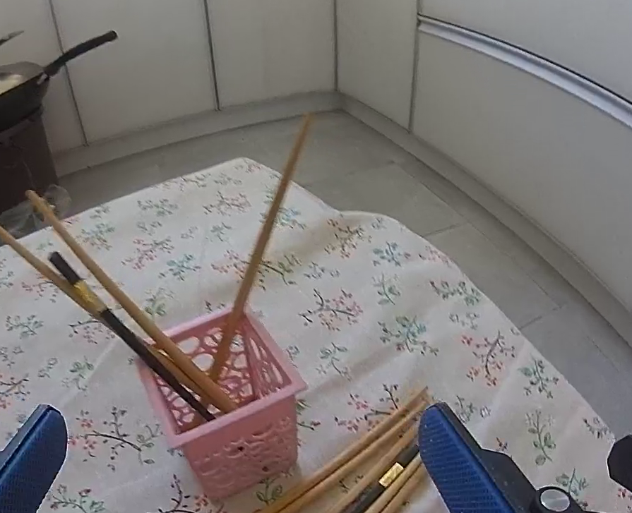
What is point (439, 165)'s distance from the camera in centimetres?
110.0

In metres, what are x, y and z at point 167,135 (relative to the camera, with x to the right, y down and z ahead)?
(-0.432, -0.371, 1.217)

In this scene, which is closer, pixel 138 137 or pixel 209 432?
pixel 209 432

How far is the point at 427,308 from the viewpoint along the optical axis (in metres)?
0.400

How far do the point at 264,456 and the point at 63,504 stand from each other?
0.156 m

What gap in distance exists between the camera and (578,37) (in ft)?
1.892

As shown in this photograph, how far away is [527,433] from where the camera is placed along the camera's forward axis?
0.297m

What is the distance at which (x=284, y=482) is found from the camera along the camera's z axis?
269mm

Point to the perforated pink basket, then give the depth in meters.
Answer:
[234,419], 0.201 meters

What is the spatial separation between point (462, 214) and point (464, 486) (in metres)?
0.978

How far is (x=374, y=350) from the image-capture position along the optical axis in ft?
1.175

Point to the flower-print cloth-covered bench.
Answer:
(387, 317)

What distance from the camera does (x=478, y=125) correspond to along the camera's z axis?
0.892 metres

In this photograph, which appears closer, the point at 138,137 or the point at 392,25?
the point at 392,25

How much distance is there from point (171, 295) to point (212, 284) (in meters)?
0.040

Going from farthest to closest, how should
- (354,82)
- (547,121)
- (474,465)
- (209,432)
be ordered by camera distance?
(354,82)
(547,121)
(209,432)
(474,465)

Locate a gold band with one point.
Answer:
(89, 294)

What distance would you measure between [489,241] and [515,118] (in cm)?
27.8

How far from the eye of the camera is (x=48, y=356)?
331 millimetres

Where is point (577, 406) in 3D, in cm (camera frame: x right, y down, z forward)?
(23.4, 12.1, 31.3)
